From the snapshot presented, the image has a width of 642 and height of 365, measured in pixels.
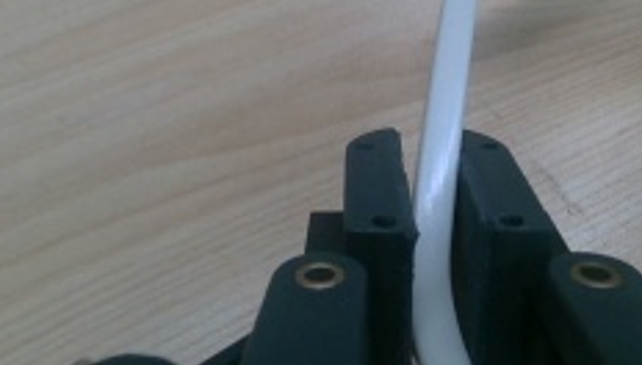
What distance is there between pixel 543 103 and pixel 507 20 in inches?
1.38

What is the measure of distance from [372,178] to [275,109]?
0.312ft

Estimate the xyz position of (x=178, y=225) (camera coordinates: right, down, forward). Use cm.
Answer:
(-3.8, 1.1, 16.5)

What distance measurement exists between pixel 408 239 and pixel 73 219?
12.0 cm

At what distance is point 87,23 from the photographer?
205mm

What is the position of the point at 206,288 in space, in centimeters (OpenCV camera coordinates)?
(-2.9, 2.7, 15.5)

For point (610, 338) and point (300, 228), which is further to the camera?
point (300, 228)

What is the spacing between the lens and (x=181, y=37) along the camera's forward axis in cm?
19.9

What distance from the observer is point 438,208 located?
3.42 inches

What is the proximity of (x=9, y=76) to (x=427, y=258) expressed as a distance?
165 millimetres

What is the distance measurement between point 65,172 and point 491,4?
0.474 ft

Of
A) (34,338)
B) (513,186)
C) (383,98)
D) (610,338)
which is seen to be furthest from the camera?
(383,98)

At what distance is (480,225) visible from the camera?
0.252 ft

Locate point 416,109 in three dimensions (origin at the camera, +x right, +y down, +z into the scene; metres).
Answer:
(0.029, -0.022, 0.178)

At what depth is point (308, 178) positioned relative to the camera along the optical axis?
169 mm

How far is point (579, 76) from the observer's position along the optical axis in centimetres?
18.1

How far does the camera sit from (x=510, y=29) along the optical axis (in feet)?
0.63

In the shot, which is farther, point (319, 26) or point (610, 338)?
point (319, 26)

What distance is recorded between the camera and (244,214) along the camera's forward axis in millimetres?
165

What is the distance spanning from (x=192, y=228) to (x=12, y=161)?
59mm

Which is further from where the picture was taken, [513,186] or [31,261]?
[31,261]

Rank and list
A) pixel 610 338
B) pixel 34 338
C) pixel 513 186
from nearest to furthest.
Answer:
pixel 610 338, pixel 513 186, pixel 34 338

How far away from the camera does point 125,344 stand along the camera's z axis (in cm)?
15.0
